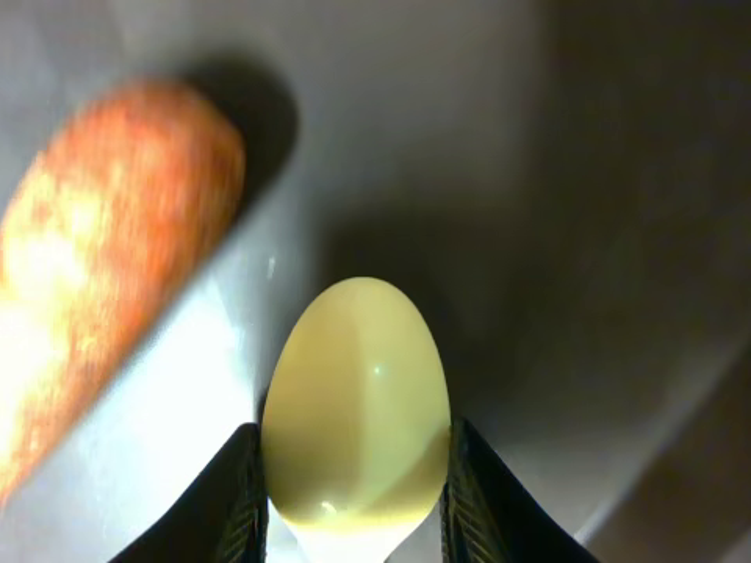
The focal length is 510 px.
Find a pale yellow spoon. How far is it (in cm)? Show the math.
Location: (355, 408)
Opposite edges: (263, 420), (449, 420)
Span in pixels = 449 − 263 = 186 px
True span ≈ 3.3 cm
Depth = focal length × true span ÷ span in pixels = 510 × 3.3 ÷ 186 = 9.0 cm
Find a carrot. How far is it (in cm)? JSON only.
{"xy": [125, 197], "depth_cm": 6.3}
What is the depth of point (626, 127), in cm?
8.2
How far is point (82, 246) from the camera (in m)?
0.064
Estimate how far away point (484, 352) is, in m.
0.094
